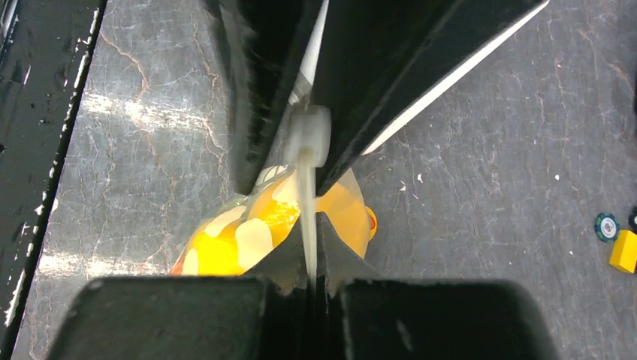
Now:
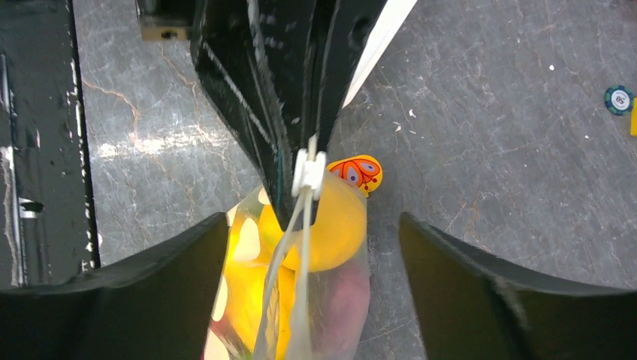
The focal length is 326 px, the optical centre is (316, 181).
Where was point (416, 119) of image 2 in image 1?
[422, 185]
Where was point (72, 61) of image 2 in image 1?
[97, 9]
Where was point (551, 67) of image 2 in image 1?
[557, 177]
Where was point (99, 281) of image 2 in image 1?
on the gripper
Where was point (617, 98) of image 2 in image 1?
[606, 225]
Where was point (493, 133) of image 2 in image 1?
[489, 221]
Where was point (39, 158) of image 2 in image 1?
[19, 96]
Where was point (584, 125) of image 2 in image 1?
[572, 241]
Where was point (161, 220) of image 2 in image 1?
[131, 206]
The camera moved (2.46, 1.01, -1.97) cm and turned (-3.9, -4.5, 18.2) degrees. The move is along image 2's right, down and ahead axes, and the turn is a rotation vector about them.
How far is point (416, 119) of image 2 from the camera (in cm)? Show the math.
Same point in image 1: (422, 185)
Lens distortion: small
With the camera's turn undone = (422, 185) rotated by (3.9, 4.5, -18.2) degrees = (444, 124)
Parallax in x = 444 - 416 = 28 px
Pixels from centre = 444 - 316 = 128 px
Depth = (focal length * move right - pixels from centre * move ahead) / parallax = (326 * 2.46 - 128 * (-1.97)) / 28 = (801.96 - (-252.16)) / 28 = 1054.12 / 28 = 37.6 cm
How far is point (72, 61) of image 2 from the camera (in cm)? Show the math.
Same point in image 1: (97, 9)
Lens distortion: small
With the camera's turn undone = (97, 9) rotated by (3.9, 4.5, -18.2) degrees = (82, 63)
Parallax in x = 82 - 72 = 10 px
Pixels from centre = 82 - 316 = -234 px
Depth = (focal length * move right - pixels from centre * move ahead) / parallax = (326 * 2.46 - (-234) * (-1.97)) / 10 = (801.96 - 460.98) / 10 = 340.98 / 10 = 34.1 cm
